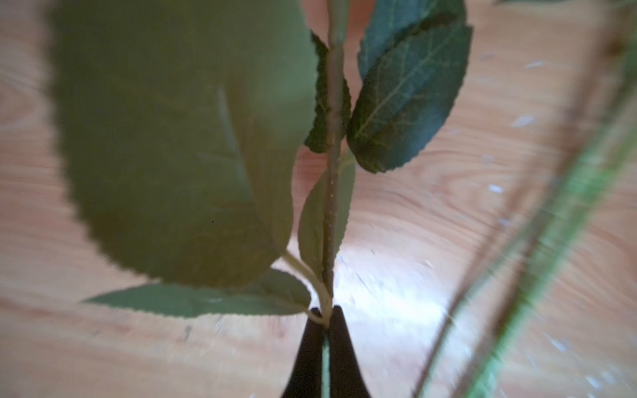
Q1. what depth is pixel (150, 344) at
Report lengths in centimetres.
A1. Roughly 14.5 cm

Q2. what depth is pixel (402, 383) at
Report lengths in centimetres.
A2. Roughly 13.9 cm

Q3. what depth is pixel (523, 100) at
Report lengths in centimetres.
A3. Roughly 10.5 cm

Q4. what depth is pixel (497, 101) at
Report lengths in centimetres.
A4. Roughly 10.6 cm

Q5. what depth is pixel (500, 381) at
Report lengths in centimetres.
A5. Roughly 13.5 cm

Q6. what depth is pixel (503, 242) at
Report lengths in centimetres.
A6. Roughly 11.8 cm

